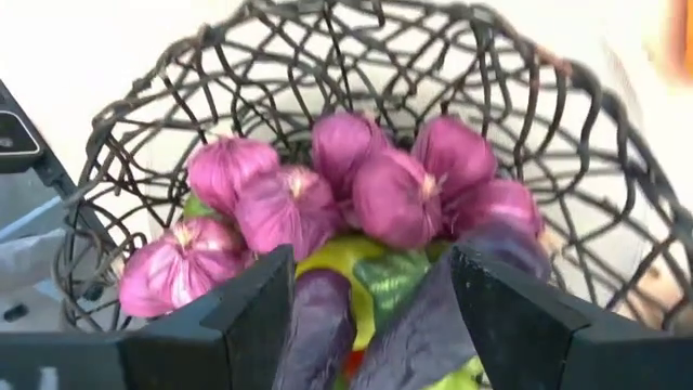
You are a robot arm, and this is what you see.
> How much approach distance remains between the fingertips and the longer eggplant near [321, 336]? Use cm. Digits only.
3.1
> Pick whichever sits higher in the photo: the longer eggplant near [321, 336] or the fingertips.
the fingertips
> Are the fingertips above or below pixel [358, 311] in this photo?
above
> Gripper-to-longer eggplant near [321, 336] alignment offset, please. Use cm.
2.1 to the left / 5.9 down
